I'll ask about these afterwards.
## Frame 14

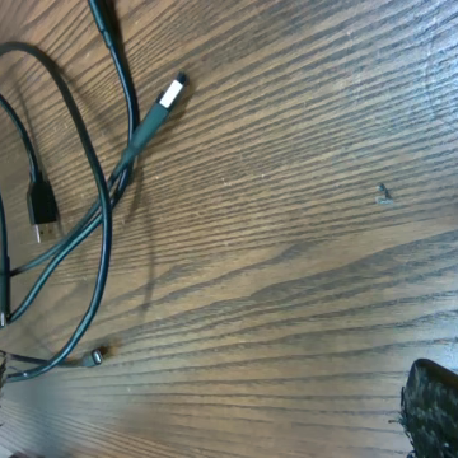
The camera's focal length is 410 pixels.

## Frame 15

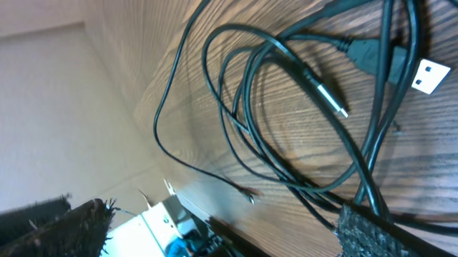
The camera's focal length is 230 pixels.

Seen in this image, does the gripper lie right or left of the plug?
left
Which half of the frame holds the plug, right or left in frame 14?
left
